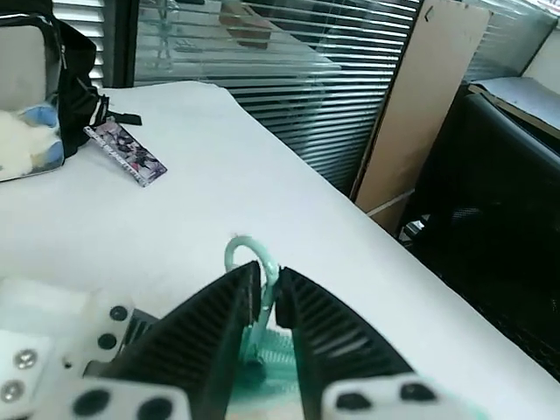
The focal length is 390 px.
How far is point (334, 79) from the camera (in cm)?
115.4
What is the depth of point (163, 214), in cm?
48.3
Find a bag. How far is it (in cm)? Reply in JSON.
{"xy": [36, 87], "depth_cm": 42.1}
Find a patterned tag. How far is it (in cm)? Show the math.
Pixel: (126, 150)
Edges: (100, 125), (155, 179)
Size in the image = √((155 - 100)² + (179 - 125)²) = 77 px
True size ≈ 10.3 cm
Depth = focal length × true size / size in the image = 390 × 10.3 / 77 = 52.2 cm
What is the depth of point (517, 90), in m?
1.679
